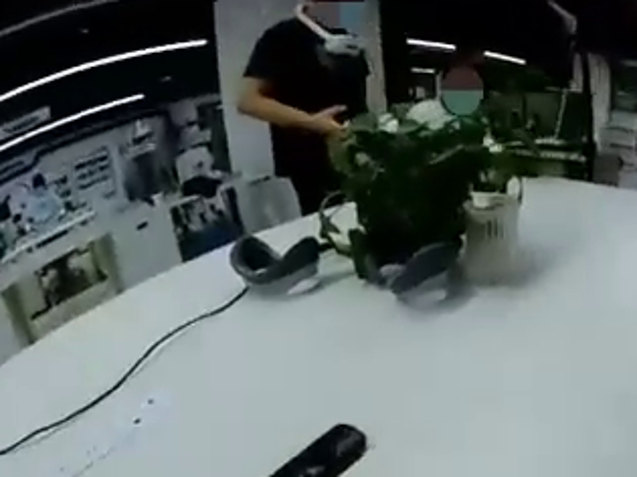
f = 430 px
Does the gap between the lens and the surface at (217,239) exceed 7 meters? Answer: No.
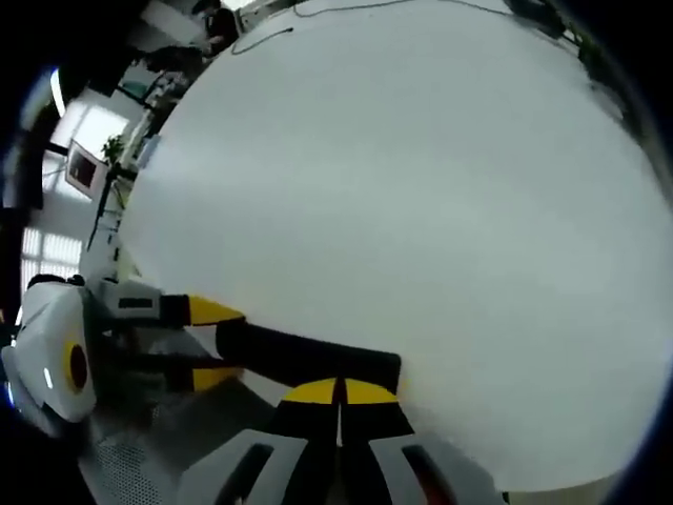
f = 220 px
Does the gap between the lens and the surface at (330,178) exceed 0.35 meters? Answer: No.
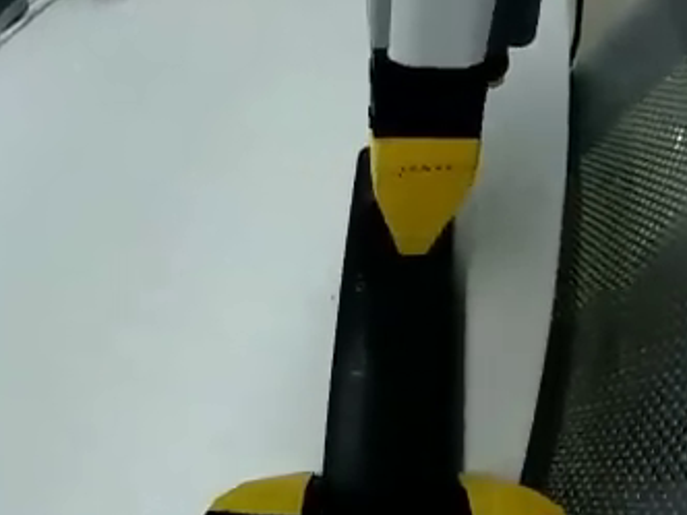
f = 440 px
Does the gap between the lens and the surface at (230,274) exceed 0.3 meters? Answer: No.
